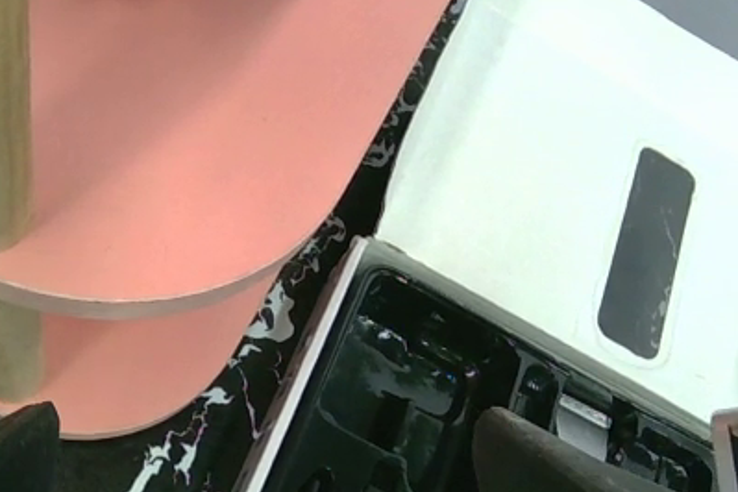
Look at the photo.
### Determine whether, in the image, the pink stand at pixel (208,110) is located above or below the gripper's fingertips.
above

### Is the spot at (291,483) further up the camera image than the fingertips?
no

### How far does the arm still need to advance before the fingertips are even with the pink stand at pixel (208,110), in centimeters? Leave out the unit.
13

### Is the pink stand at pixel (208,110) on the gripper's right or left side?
left

